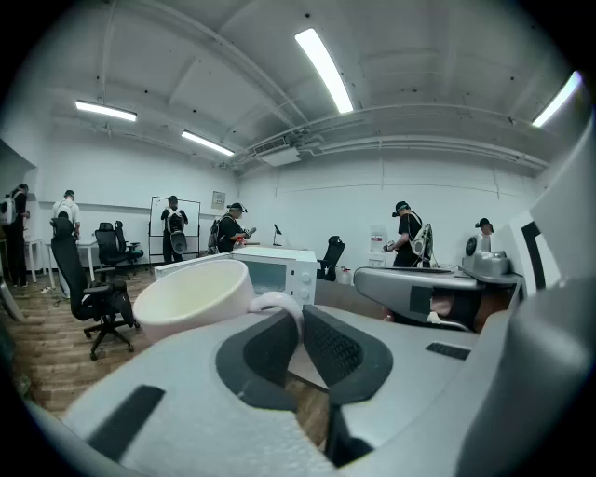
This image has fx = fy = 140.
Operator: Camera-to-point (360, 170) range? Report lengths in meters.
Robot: 2.62
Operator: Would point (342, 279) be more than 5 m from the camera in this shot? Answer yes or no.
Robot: no
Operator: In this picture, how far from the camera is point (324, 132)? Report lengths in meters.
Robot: 2.61
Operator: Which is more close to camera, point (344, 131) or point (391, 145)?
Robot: point (391, 145)
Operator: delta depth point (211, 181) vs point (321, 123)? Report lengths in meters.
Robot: 1.47
